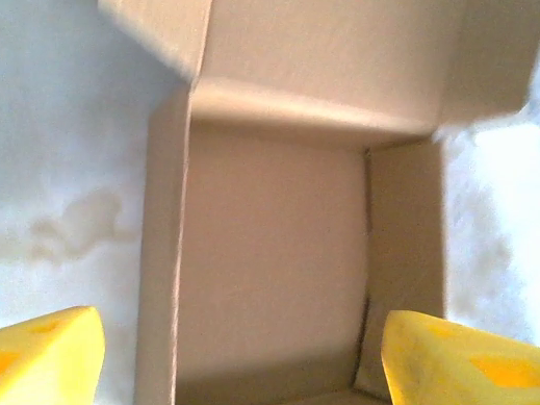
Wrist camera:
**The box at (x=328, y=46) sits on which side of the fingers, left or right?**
Right, judging by the image.

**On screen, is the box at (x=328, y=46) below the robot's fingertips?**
No.

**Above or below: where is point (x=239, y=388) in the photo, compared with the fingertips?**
In the photo, point (x=239, y=388) is below the fingertips.

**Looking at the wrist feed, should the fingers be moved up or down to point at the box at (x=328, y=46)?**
It's up.

